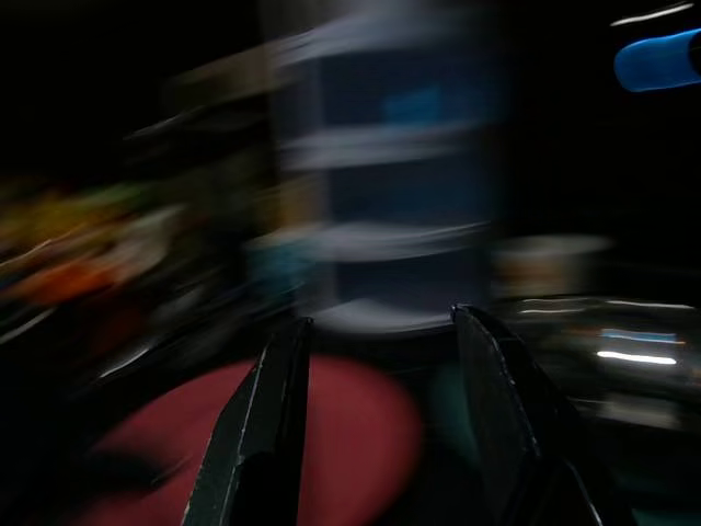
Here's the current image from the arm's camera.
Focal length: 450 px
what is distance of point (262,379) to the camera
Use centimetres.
8.1 cm

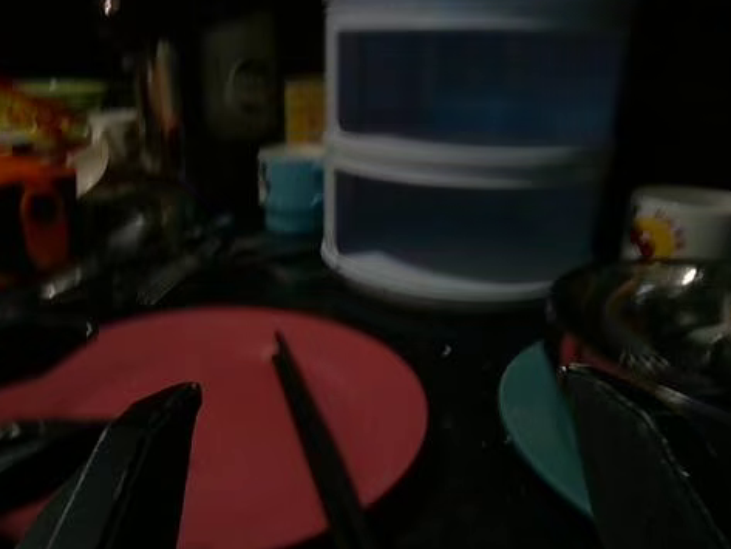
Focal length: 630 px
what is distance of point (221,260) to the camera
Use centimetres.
52.9 cm

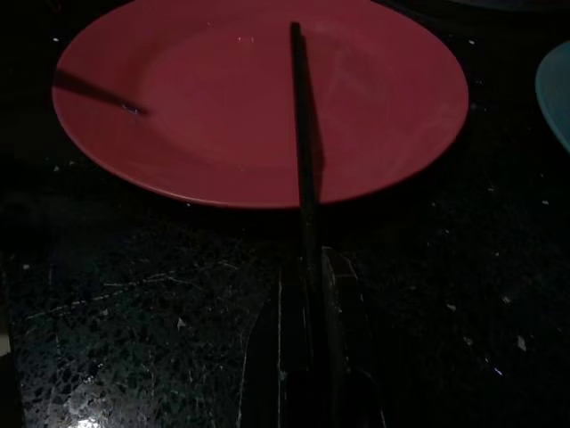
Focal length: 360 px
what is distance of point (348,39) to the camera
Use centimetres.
22.9 cm

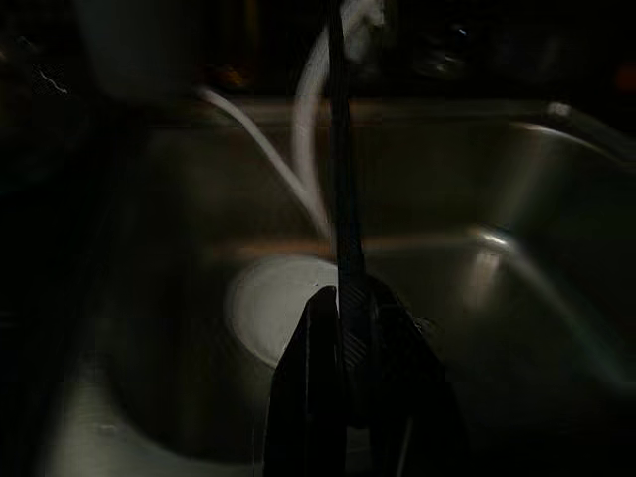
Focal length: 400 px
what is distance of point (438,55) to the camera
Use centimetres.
52.1 cm

